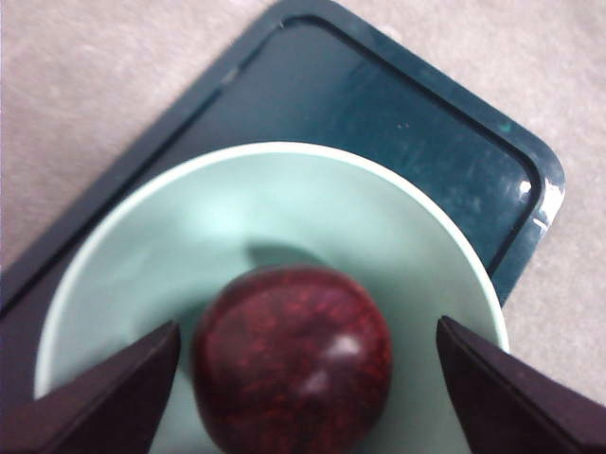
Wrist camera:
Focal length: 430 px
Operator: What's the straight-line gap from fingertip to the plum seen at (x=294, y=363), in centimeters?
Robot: Measured at the fingertips, my distance to the plum seen at (x=294, y=363) is 2 cm.
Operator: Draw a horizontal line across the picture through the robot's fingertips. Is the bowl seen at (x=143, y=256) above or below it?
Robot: The bowl seen at (x=143, y=256) appears above the robot's fingertips in the picture.
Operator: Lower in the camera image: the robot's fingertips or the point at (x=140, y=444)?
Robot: The point at (x=140, y=444) is lower in the camera image.
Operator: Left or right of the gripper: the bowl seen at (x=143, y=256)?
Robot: Aligning the TCP with the bowl seen at (x=143, y=256) requires a shift to the left.
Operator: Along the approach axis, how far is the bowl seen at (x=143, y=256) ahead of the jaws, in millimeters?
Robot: The fingertips would draw level with the bowl seen at (x=143, y=256) after a forward move of 16 mm.
